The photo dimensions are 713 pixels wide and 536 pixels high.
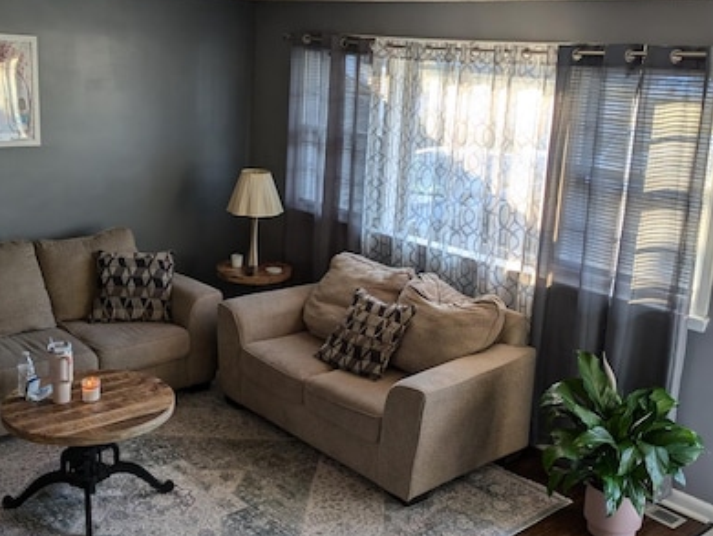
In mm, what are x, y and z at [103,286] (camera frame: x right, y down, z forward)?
(-1438, 104, 4822)

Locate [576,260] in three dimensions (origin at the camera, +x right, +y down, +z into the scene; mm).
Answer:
(1044, -36, 4137)

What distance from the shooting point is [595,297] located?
4071 millimetres

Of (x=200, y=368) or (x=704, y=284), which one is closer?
(x=704, y=284)

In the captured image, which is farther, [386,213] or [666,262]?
[386,213]

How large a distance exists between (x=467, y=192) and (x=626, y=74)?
1050mm

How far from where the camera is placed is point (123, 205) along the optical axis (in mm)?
5353

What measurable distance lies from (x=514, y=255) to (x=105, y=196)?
254 centimetres

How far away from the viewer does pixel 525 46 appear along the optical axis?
418cm

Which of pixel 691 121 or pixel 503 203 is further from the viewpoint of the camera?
pixel 503 203

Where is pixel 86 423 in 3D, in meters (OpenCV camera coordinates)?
(-1.08, 0.62, 3.42)

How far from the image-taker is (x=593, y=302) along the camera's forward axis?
4.08 metres

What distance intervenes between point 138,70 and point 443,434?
2.95 metres

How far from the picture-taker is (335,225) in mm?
5279

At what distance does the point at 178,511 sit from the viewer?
3.69 m

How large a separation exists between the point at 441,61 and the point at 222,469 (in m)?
2.36

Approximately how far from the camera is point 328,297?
185 inches

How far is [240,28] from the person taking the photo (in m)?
5.64

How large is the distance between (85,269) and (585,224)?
8.99 ft

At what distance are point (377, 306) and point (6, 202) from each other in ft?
7.38

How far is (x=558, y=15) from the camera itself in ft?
13.5
